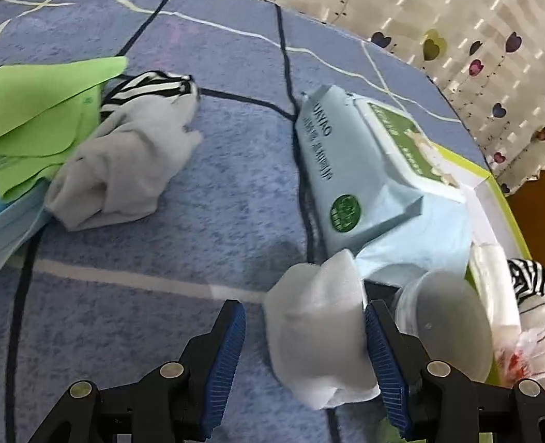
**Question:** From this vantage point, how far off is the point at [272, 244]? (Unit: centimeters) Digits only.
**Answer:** 19.0

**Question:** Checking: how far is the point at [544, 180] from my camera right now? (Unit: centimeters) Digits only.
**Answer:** 76.8

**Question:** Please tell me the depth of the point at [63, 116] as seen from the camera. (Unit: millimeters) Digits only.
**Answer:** 135

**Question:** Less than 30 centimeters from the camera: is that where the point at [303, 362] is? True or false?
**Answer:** True

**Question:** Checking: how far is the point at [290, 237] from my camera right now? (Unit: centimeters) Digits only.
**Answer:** 19.9

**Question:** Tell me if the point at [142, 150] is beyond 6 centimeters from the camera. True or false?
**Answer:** True

